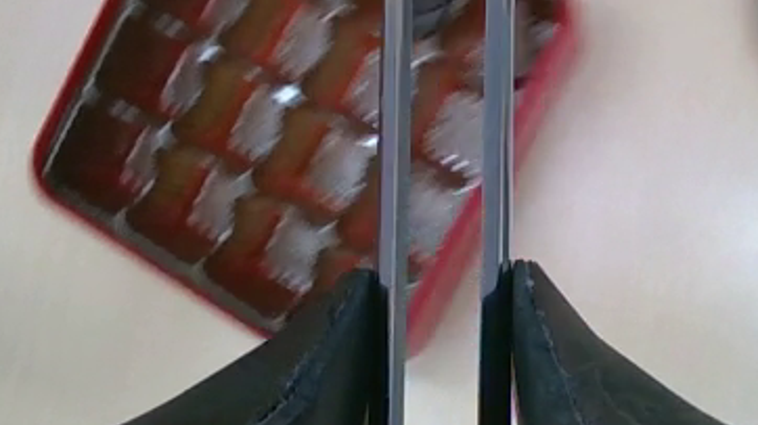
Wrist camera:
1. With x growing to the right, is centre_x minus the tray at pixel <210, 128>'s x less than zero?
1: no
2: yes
1
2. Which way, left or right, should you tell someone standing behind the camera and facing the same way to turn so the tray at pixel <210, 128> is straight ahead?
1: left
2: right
1
